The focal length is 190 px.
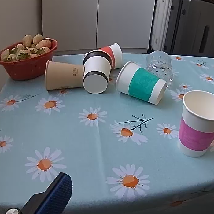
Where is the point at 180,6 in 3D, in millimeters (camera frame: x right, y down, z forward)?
(495, -752, 1171)

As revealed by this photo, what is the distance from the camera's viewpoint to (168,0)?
1.32 metres

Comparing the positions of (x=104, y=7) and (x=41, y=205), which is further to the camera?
(x=104, y=7)

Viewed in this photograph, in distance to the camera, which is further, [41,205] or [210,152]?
[210,152]

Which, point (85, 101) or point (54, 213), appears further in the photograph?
point (85, 101)

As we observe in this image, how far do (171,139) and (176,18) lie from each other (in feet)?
4.10

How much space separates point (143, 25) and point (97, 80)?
1460 mm

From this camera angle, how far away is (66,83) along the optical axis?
0.43m

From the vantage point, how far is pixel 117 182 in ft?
0.82

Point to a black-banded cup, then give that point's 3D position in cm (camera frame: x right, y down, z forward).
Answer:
(95, 75), at (-2.6, -6.8, 40.1)

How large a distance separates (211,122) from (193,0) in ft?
3.91

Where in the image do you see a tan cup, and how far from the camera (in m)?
(62, 75), 0.416 m

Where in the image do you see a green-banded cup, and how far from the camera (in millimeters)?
(142, 82), 377 millimeters

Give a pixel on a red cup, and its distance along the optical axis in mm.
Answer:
[112,55], 488 mm

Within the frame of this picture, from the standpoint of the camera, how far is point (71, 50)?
5.693 feet

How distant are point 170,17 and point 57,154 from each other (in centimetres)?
141.7

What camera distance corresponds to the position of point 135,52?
1801mm

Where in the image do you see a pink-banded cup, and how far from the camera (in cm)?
(201, 127), 23.6 cm

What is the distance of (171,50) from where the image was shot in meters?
1.40

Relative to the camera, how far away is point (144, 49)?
1.79m

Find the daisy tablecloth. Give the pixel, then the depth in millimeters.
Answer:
(86, 147), 307 millimeters

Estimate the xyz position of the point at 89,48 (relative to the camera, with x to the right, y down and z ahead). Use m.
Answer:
(-0.177, -0.551, 1.748)

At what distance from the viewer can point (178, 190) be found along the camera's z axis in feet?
0.78
